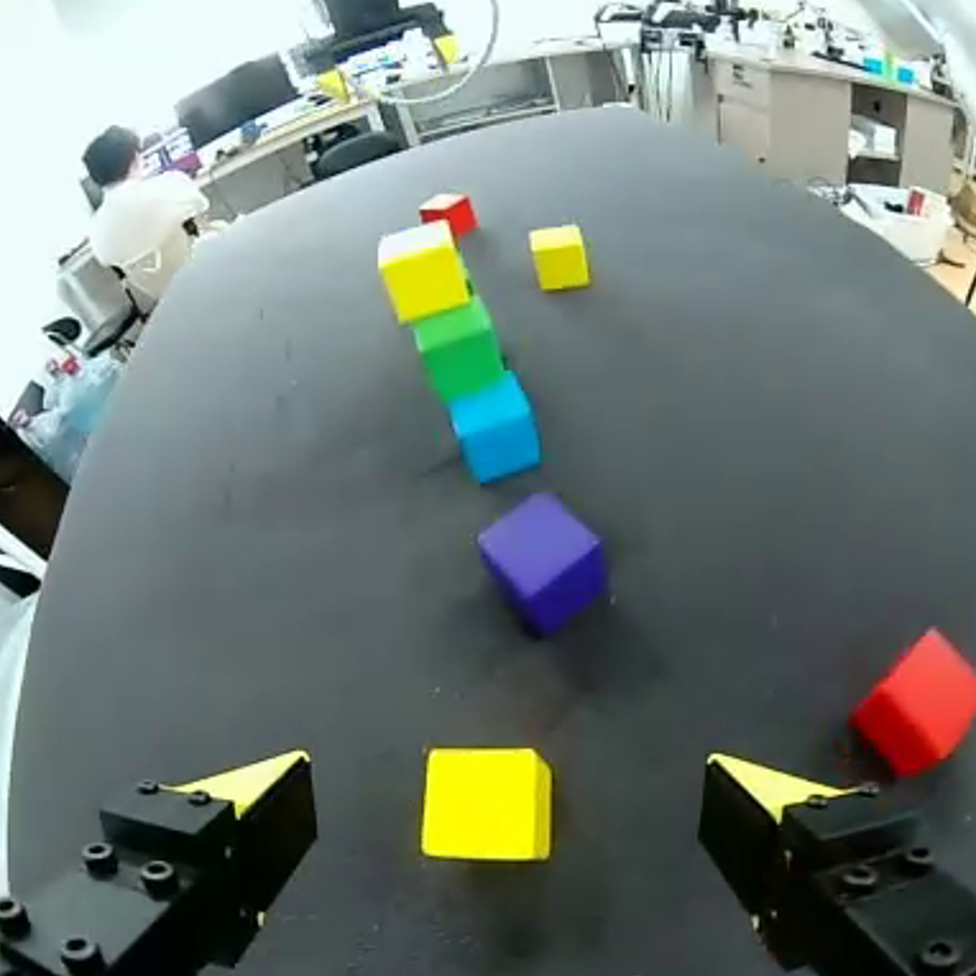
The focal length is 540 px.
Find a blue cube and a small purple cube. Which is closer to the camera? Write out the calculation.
Blue cube: at (494, 425), depth ≈ 20.6 cm
Small purple cube: at (545, 555), depth ≈ 17.0 cm
Compare the depths: 17.0 < 20.6
Answer: small purple cube
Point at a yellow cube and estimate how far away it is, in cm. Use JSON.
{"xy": [484, 795], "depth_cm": 13.4}
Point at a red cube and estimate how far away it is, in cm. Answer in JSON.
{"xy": [915, 719], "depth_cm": 11.6}
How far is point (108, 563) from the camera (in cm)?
26.4
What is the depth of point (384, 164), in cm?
57.9
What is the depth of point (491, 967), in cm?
13.1
